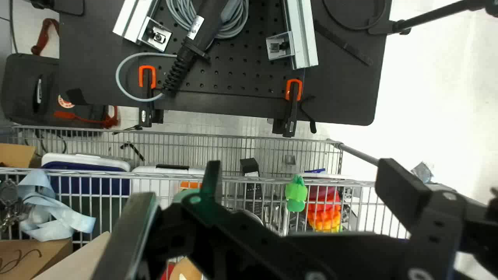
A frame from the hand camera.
How long is the green toy? Tell me briefly.
I'd guess 8.0 cm.
How far is the green toy from where the picture was taken? Tell me briefly.
Its depth is about 58.9 cm.
How far would I have to move to get from the black table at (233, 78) to the green toy at (295, 194) in a straight line? Tell me briefly.
Straight line: 26.6 cm.
Width of the green toy please. Tell me briefly.
Maybe 4.6 cm.
